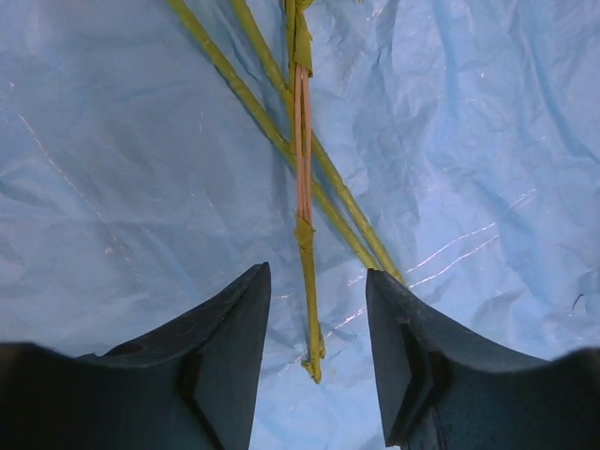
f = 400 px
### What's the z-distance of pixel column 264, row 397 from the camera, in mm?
187mm

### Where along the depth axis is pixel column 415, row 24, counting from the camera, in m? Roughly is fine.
0.15m

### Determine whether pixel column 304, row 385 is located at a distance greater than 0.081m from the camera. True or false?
true

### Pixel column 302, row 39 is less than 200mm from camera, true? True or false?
true

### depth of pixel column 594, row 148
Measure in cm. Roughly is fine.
17cm

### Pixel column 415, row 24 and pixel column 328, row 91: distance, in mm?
41mm

